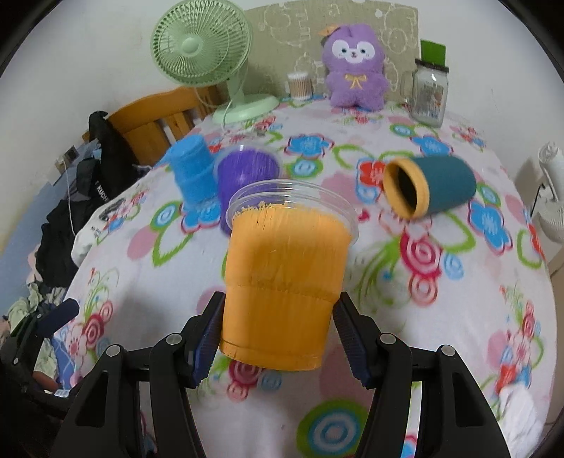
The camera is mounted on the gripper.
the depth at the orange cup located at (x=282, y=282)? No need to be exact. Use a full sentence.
The depth of the orange cup located at (x=282, y=282) is 9 cm.
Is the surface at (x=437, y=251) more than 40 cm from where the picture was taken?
nope
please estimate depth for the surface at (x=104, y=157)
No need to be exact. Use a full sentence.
The distance between the camera and the surface at (x=104, y=157) comes out to 61 cm.
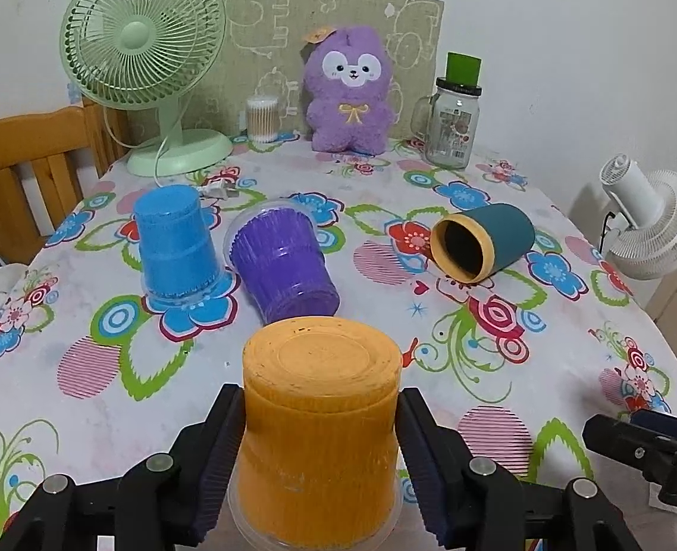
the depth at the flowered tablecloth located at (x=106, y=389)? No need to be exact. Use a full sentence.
The depth of the flowered tablecloth located at (x=106, y=389) is 21 cm.
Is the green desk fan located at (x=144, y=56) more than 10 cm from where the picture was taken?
yep
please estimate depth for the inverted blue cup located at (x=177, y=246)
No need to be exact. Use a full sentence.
The distance between the camera and the inverted blue cup located at (x=177, y=246) comes out to 25 cm.
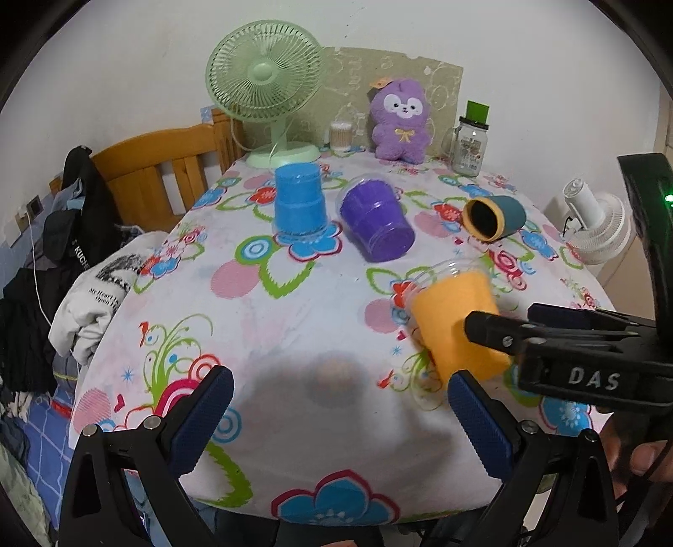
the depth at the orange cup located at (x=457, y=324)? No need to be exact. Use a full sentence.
The depth of the orange cup located at (x=457, y=324) is 16 cm.
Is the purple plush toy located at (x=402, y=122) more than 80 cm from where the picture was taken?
nope
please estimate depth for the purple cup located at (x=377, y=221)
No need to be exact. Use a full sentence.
The distance between the camera and the purple cup located at (x=377, y=221) comes out to 25 cm.
